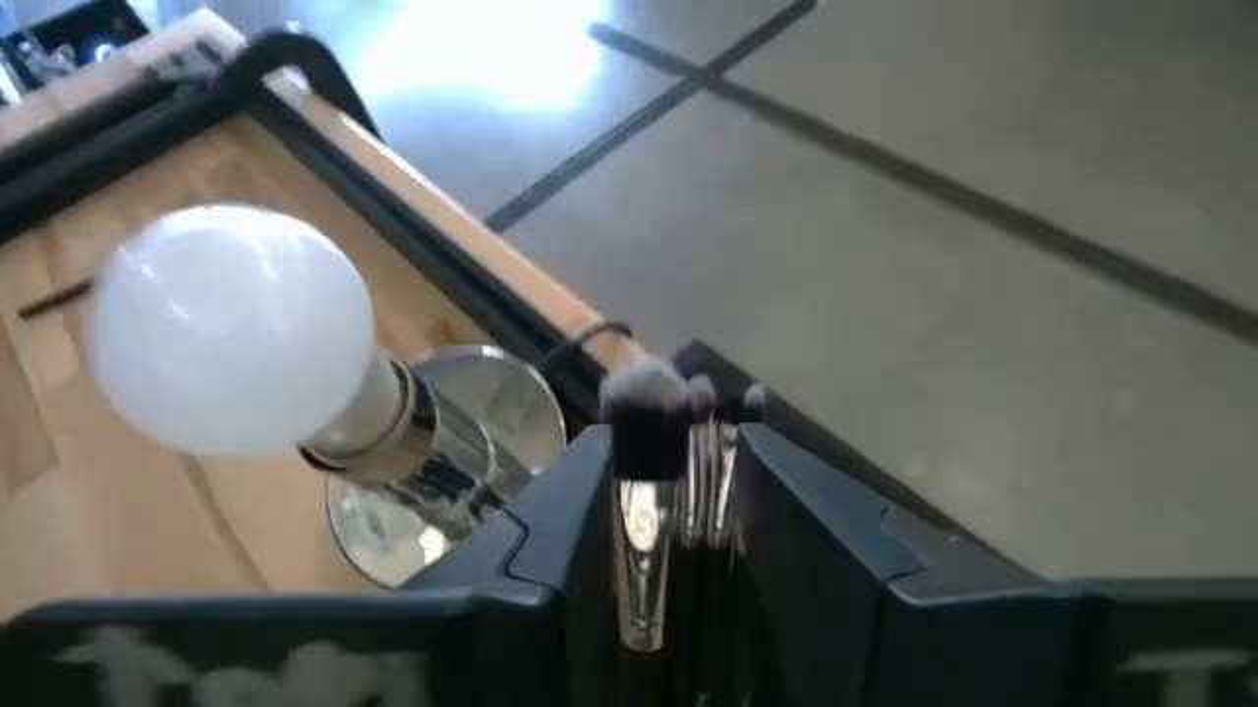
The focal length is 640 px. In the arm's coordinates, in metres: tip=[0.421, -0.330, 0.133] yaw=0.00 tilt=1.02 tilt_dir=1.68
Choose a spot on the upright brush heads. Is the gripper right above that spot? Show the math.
Upright brush heads: pixel (659, 401)
Going straight down, the gripper lands at: (694, 489)
Error right in the image ≈ -0.006 m
Error up in the image ≈ 0.016 m
Image right, in the arm's axes = (cos(yaw), sin(yaw)) = (cos(0.00), sin(0.00)) = (1.000, 0.000)
Image up, in the arm's axes = (-sin(yaw), cos(yaw)) = (0.000, 1.000)
Move = error right · image right + error up · image up = -0.006 · (1.000, 0.000) + 0.016 · (0.000, 1.000) = (-0.006, 0.016) m
Goal = tip + move = (0.421, -0.330) + (-0.006, 0.016) = (0.415, -0.314) m
Length of the move = √((-0.006)² + 0.016²) = 0.017 m
Lined up (within 0.02 m)? 0.017 < 0.02, so yes
